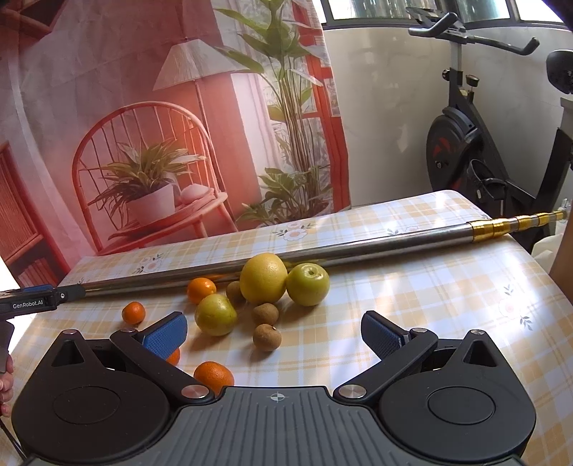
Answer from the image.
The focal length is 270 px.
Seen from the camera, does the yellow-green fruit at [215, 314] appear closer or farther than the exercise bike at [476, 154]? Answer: closer
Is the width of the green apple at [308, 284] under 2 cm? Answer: no
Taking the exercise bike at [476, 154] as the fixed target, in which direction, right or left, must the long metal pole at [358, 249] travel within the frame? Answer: right
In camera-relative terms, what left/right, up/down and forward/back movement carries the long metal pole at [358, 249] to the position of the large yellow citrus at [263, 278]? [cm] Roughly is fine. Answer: 11 cm to the left, 3 cm down, 3 cm back
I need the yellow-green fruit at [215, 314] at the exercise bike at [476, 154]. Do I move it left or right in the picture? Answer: right
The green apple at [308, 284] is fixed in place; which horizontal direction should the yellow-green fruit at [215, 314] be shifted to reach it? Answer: right
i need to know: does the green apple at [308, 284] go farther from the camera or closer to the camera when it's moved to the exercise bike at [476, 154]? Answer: farther
